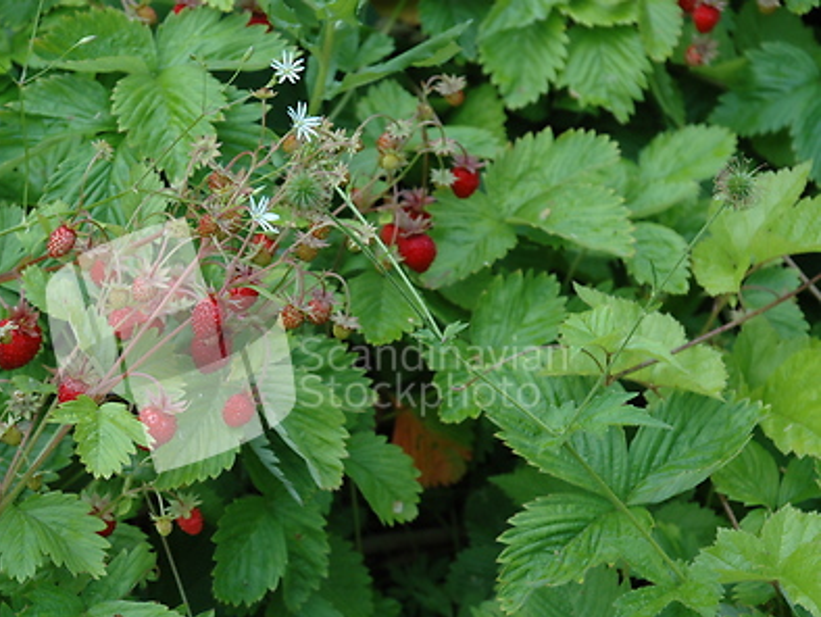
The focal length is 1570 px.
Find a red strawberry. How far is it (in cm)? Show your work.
Location: (17, 338)
Edges: (3, 367), (30, 309)
Apparent span = √((30 - 3)² + (367 - 309)²) = 64 px
Actual span ≈ 1.5 cm
Distance = focal length · actual span / apparent span = 1570 · 1.5 / 64 = 36.8 cm
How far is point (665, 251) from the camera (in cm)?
43.3
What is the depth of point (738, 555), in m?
0.361
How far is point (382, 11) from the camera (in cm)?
48.9
